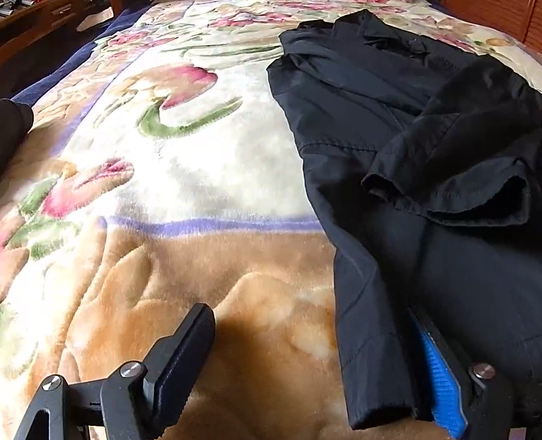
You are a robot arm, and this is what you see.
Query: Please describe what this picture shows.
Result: A dark garment lies on a bed covered with a wrinkled, floral-patterned sheet, with black gripper fingers visible at the lower edge.
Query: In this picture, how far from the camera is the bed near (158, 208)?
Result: 17.9 cm
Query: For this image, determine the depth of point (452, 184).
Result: 15.3 cm
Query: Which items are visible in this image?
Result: Dark garment, floral sheet, bed, black gripper fingers
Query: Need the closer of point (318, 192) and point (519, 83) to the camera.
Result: point (318, 192)
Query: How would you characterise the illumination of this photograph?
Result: Bright and fairly even
